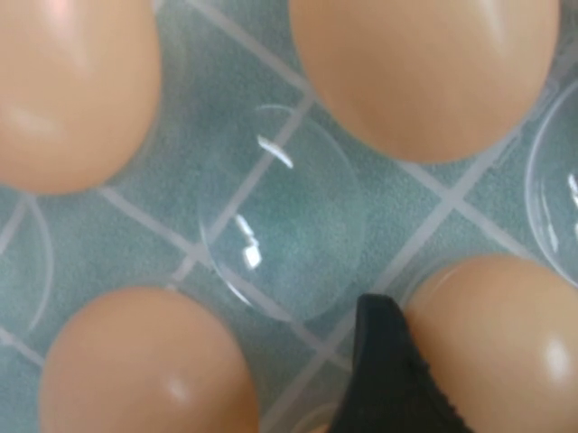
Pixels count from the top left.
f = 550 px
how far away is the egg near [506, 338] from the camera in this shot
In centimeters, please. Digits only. 9.6
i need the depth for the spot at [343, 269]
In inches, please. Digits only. 5.2
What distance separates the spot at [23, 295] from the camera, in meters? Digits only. 0.138
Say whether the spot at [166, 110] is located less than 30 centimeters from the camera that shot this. Yes.
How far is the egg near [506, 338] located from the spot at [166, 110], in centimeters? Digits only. 8.5
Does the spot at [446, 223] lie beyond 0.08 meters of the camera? Yes.
